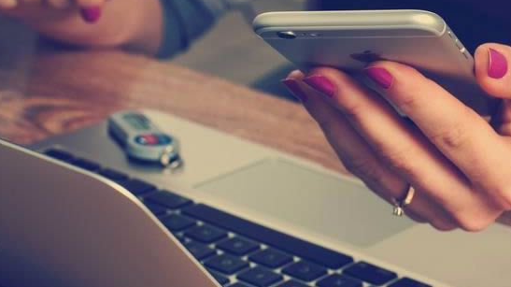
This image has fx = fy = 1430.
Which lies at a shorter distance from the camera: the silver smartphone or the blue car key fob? the silver smartphone
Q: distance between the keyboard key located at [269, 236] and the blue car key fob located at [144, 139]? 103 millimeters
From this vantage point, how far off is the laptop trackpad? 621 millimeters
